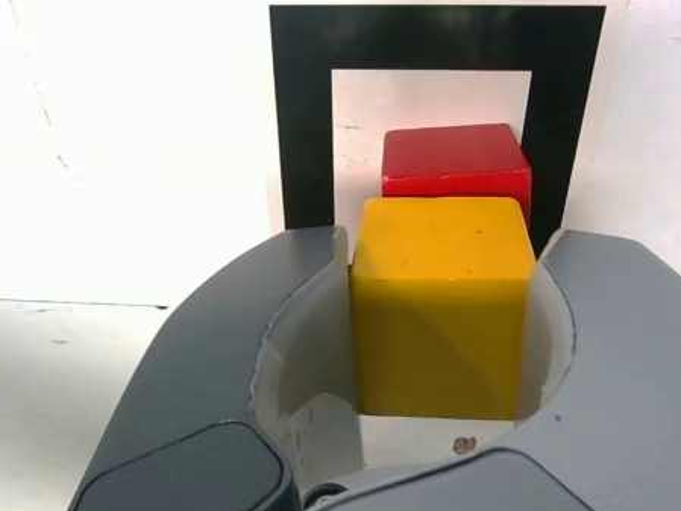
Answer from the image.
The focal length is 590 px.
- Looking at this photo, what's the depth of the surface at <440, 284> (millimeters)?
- I'd say 117 mm.
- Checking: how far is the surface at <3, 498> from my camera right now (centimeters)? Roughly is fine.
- Maybe 31 cm.
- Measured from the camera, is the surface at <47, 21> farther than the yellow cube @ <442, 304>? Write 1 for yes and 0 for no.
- 1
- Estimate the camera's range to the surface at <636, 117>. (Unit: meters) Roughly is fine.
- I'd estimate 0.19 m.
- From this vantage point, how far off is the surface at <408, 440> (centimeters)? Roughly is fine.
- Maybe 26 cm.
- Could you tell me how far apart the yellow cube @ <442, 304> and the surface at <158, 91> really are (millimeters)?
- It comes to 126 mm.
